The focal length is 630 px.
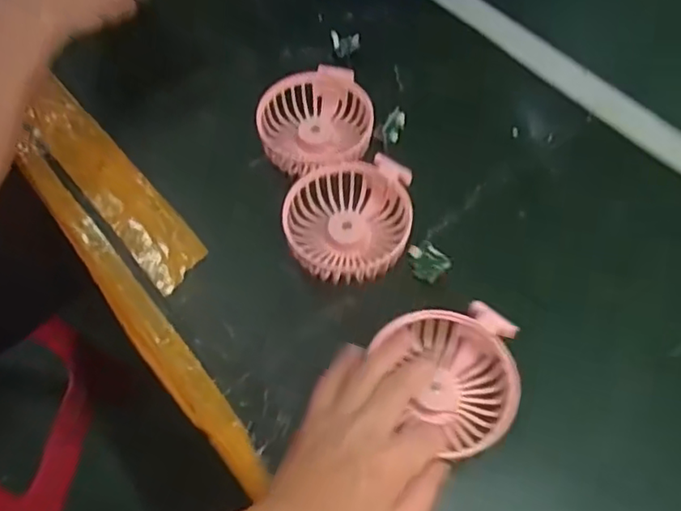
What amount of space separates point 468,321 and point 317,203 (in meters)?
0.142

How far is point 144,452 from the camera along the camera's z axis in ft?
3.860

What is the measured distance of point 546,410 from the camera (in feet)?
1.298

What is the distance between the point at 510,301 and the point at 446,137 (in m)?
0.157

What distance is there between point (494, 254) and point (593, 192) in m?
0.099

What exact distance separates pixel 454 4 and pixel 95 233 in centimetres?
38.7

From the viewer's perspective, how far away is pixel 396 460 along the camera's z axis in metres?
0.333

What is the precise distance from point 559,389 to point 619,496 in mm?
68

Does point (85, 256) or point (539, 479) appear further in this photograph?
point (85, 256)

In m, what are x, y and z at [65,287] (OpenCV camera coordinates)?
(-0.339, 0.040, 0.781)

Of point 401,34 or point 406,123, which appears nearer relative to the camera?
point 406,123

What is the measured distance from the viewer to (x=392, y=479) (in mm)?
328

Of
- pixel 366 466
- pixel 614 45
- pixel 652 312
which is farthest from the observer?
pixel 614 45

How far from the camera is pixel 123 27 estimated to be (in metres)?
0.530

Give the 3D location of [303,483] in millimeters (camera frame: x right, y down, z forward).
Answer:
(-19, 117, 327)

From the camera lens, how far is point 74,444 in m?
0.941

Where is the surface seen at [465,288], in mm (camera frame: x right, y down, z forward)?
(86, 23, 436)

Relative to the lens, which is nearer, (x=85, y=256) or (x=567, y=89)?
(x=85, y=256)

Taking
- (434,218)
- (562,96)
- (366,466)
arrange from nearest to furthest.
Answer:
(366,466) < (434,218) < (562,96)

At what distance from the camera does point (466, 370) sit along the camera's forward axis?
40.3 cm

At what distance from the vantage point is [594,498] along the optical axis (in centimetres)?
37.4

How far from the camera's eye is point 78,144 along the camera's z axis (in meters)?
0.510

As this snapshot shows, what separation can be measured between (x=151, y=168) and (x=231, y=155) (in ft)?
0.231
